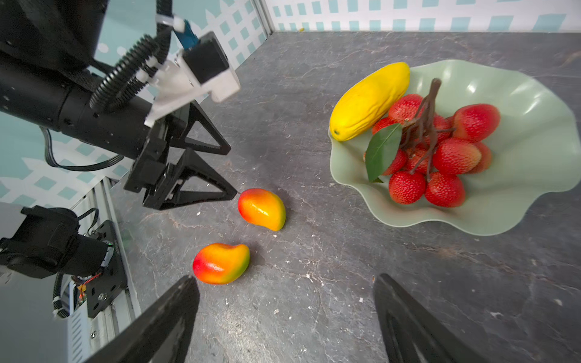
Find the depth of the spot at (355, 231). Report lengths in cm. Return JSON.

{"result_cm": 26.9}

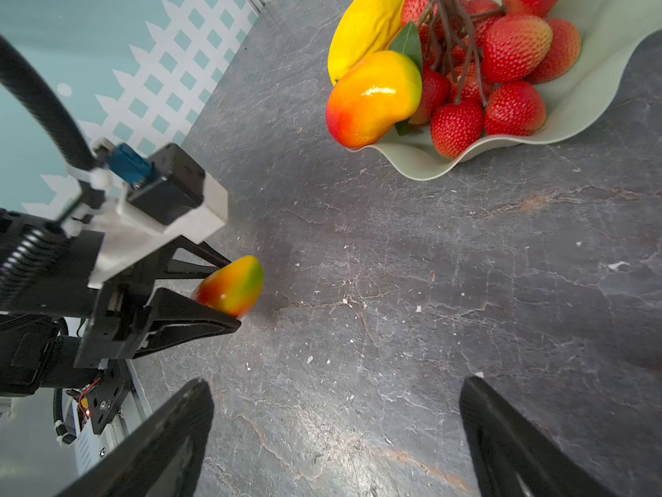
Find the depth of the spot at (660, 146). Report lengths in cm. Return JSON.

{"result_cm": 16.8}

